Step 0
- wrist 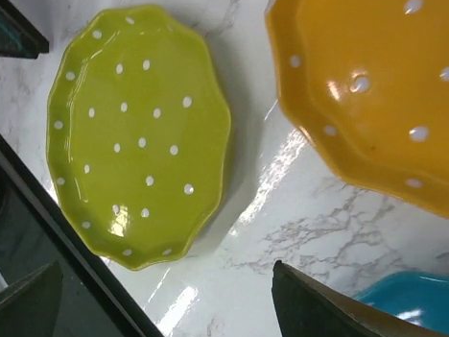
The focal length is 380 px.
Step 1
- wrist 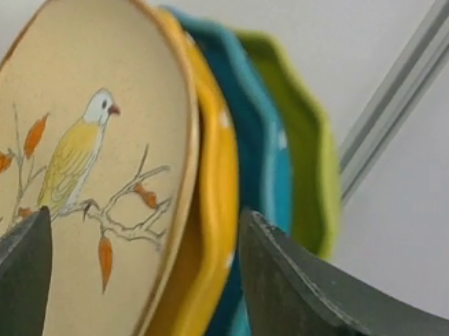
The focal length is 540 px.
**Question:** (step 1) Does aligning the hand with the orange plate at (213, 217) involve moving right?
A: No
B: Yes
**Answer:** B

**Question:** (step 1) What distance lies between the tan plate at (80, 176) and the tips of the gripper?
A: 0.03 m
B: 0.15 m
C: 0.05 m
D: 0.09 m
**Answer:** D

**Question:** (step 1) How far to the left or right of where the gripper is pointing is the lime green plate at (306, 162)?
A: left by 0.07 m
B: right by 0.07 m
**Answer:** B

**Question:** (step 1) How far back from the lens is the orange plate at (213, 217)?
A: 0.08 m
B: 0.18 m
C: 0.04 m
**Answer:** B

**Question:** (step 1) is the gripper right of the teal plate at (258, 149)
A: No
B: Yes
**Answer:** A

